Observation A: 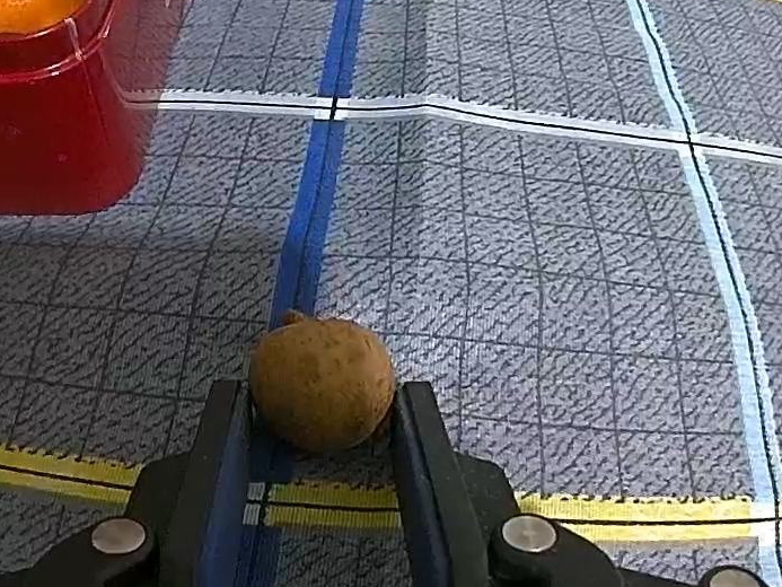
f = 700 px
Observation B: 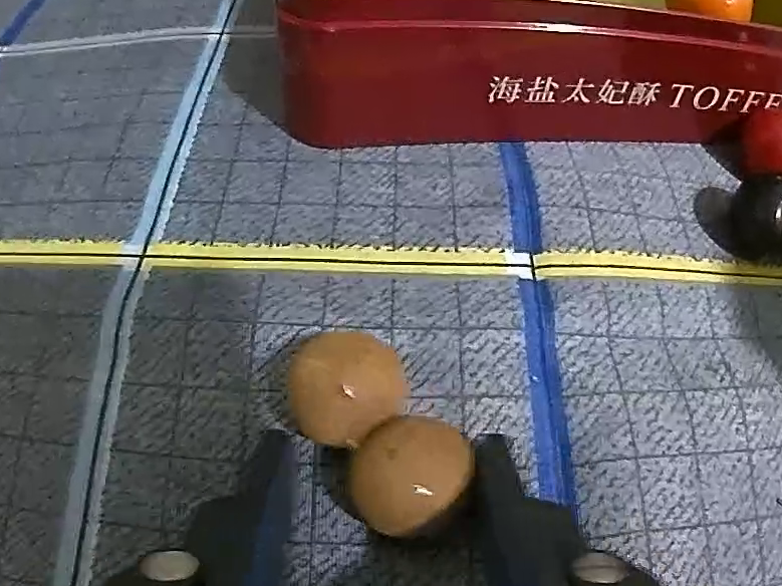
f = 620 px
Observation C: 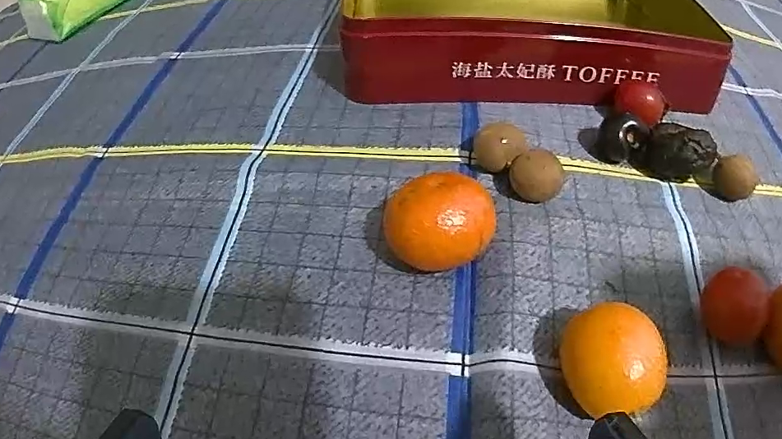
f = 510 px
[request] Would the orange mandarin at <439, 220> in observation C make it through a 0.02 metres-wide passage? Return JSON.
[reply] {"result": false}
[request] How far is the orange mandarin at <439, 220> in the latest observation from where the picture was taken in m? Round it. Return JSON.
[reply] {"result_m": 0.18}
